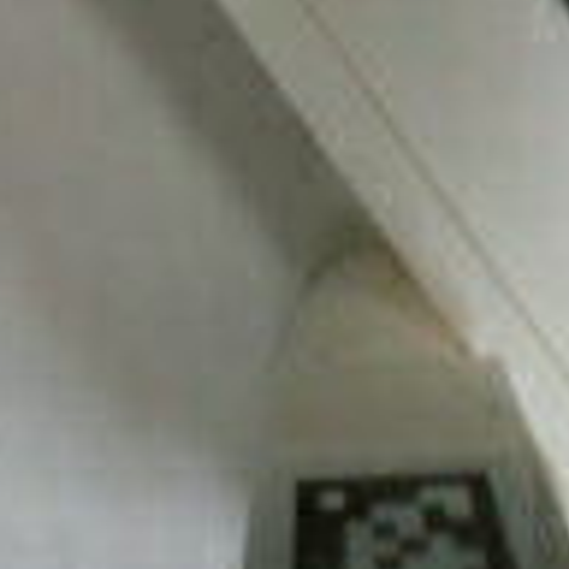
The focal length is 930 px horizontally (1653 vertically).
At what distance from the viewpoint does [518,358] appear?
0.406 feet

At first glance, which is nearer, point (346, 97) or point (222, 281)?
point (346, 97)

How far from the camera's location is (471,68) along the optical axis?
11.8 cm

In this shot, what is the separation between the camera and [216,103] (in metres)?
0.15

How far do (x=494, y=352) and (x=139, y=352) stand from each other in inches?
2.33

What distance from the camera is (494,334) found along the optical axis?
123 mm

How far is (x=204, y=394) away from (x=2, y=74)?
42 mm

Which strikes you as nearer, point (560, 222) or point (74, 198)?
point (560, 222)

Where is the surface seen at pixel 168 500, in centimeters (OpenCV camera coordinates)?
(-1.9, 2.0, 15.6)

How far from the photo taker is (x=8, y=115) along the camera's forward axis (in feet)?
0.48

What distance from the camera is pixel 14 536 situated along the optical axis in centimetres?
15.8

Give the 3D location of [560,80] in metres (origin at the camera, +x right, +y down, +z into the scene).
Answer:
(0.035, -0.015, 0.117)

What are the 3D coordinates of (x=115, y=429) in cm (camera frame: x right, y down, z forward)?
(-2.7, 1.3, 15.5)

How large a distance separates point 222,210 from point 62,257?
26 mm

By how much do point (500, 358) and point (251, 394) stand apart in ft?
0.15

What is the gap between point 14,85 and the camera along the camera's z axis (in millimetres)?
147

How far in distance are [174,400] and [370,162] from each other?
0.159 ft

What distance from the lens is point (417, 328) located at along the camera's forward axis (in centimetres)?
12.6

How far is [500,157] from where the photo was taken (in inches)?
4.70
